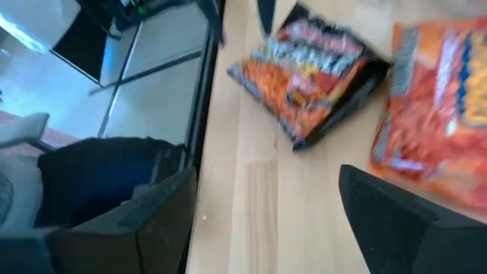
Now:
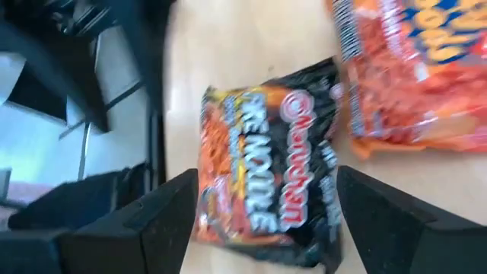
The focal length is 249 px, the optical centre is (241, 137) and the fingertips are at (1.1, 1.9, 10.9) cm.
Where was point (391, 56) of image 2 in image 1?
[431, 106]
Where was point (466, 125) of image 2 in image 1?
[472, 184]
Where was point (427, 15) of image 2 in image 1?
[475, 82]
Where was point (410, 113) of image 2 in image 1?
[428, 157]
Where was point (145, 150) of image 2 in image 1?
[186, 132]
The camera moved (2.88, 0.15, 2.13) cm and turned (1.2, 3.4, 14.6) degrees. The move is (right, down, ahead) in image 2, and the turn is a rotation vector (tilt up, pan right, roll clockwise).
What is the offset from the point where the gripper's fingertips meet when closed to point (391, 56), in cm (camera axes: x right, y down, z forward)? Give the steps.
Match in image 1: (431, 106)
Lens distortion: small
Corrected for the turn = (431, 106) rotated by (-1.2, -3.4, -14.6) degrees = (396, 69)
Disparity in y = 69 - 56 = 13 px
Pixels from centre = 69 - 137 = -68 px
Depth = (focal length × move down - pixels from centre × move ahead) / disparity = (249 × 0.15 - (-68) × 2.13) / 13 = (37.35 - (-144.84)) / 13 = 182.19 / 13 = 14.0 cm
Right of the camera = (x - centre x) × depth / focal length = (391 - 241) × 14.0 / 249 = 8.4 cm
Down from the camera = (y - centre y) × depth / focal length = (56 - 137) × 14.0 / 249 = -4.6 cm
From the fingertips = (right, down, depth) - fingertips = (8.4, -4.6, 14.0) - (1.1, 1.9, 10.9) = (7.3, -6.5, 3.1) cm
Between the fingers? no
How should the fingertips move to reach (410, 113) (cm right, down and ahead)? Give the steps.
Match in image 1: (428, 157)
Lens distortion: too large to triangulate
Estimated depth ≈ 13.4 cm
Right of the camera = (x - centre x) × depth / focal length = (410 - 241) × 13.4 / 249 = 9.1 cm
Down from the camera = (y - centre y) × depth / focal length = (113 - 137) × 13.4 / 249 = -1.3 cm
From the fingertips = (right, down, depth) - fingertips = (9.1, -1.3, 13.4) - (1.1, 1.9, 10.9) = (8.0, -3.2, 2.5) cm
Between the fingers? no
